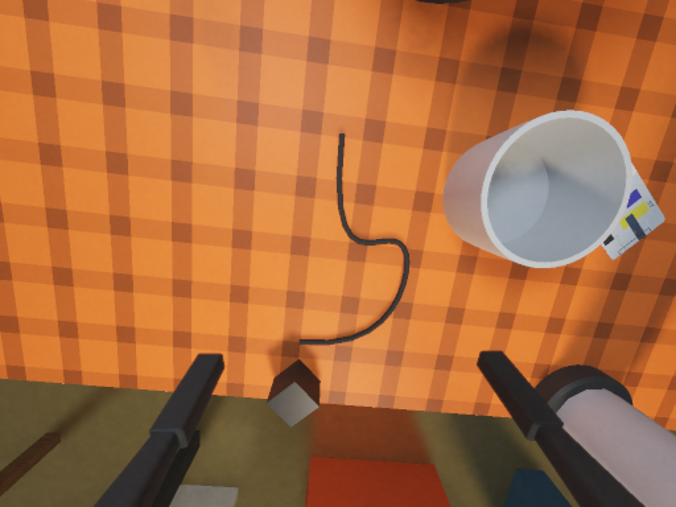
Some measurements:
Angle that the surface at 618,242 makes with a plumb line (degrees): 90
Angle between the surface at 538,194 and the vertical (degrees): 90
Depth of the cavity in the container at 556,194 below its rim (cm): 5.5
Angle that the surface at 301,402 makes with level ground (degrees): 1
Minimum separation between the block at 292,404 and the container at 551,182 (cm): 17.8
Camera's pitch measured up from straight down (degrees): 12
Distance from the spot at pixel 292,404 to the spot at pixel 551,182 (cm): 27.9
